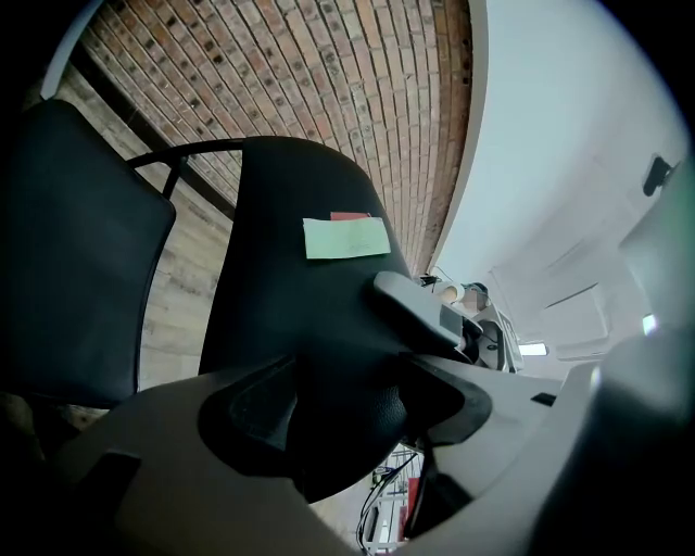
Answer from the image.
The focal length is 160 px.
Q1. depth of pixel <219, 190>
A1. About 68.0 cm

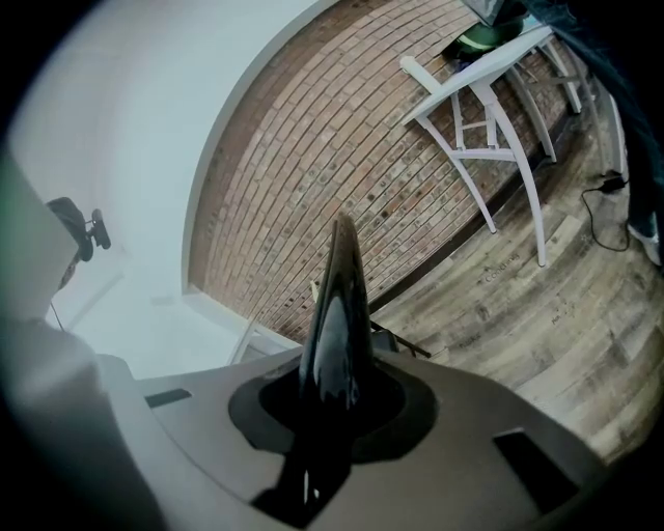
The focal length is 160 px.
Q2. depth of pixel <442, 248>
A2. About 81.8 cm

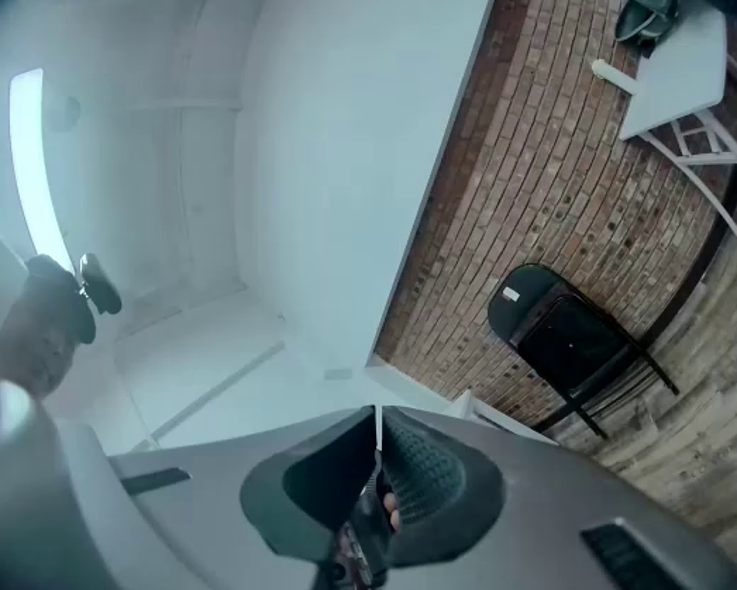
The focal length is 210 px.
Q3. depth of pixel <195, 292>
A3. About 173.8 cm

